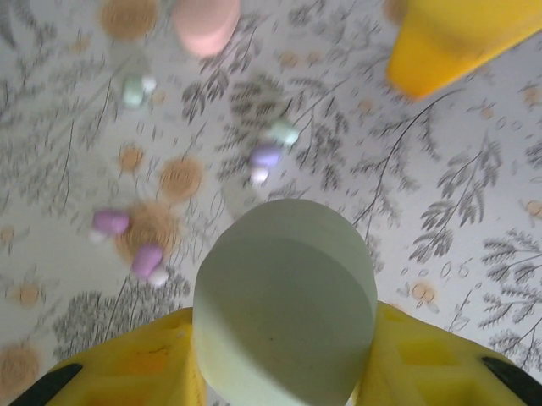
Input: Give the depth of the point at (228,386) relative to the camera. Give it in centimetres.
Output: About 7.0 cm.
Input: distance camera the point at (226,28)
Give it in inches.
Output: About 9.0 in.
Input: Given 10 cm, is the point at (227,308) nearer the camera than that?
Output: Yes.
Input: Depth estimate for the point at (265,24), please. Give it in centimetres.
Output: About 25.4 cm.
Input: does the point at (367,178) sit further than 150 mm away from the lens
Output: Yes.
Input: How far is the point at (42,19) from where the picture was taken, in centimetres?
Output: About 25.1 cm.
